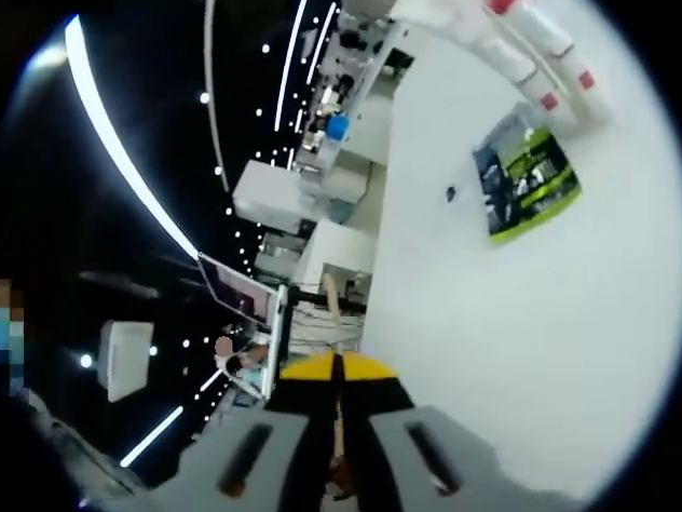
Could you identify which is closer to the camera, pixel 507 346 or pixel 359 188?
pixel 507 346

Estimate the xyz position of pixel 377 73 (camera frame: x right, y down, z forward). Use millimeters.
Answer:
(374, -1865, 1741)

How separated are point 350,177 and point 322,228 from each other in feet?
6.228

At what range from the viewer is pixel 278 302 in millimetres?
475

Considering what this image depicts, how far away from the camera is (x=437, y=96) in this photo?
1.254 ft

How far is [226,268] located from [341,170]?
11.052 feet

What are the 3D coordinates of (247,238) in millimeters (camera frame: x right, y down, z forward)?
(-2438, -464, 5552)

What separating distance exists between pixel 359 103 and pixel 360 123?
0.263m

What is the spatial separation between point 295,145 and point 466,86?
18.848 ft

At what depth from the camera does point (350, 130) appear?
2.406 metres

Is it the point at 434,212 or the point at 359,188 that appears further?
the point at 359,188

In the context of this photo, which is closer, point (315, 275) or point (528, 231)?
point (528, 231)

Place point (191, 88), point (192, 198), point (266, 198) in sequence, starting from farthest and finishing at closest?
point (266, 198), point (192, 198), point (191, 88)

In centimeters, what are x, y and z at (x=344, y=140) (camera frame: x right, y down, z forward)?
(4.8, -143.3, 256.4)

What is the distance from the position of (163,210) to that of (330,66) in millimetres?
4922

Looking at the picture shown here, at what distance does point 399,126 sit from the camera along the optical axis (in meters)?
0.596

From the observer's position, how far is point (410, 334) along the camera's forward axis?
29.7 cm

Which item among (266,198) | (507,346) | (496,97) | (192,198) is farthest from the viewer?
(266,198)

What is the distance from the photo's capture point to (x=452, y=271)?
253 mm

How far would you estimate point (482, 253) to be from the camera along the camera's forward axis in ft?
0.686

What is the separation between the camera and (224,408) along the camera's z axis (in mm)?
4237

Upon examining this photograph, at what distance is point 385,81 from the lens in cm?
223.4

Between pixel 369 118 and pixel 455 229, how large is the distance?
2.445m
